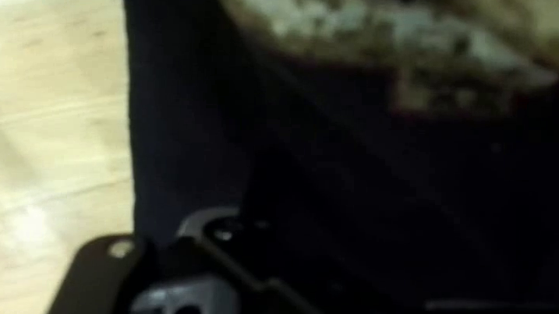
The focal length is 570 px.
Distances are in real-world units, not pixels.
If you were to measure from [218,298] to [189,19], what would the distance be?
0.067m

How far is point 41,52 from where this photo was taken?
14.8 cm

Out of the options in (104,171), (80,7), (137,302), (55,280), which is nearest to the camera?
(137,302)

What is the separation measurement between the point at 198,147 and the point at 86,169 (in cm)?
3.4

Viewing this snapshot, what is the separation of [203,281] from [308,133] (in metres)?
0.052

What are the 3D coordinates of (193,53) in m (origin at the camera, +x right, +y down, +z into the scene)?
(-0.021, -0.026, 0.145)

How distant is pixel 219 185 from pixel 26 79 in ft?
0.184

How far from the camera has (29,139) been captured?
16.2 cm

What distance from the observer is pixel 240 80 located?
0.148 m

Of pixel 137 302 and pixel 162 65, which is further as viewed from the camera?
pixel 162 65

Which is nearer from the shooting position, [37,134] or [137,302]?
[137,302]

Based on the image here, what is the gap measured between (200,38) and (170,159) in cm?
3.5

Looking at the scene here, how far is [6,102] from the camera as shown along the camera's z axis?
0.156 meters

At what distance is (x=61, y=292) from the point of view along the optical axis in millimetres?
99

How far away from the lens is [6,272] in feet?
0.620

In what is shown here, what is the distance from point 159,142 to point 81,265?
0.058 m

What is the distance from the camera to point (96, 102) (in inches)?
6.14

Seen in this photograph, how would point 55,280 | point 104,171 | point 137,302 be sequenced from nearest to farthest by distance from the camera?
point 137,302
point 104,171
point 55,280

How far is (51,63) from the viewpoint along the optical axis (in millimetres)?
150

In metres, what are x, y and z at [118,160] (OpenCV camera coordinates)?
(-0.044, 0.001, 0.166)

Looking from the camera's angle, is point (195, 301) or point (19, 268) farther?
point (19, 268)

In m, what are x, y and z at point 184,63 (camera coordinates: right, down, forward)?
(-0.024, -0.024, 0.146)

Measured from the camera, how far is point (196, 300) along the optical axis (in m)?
0.116
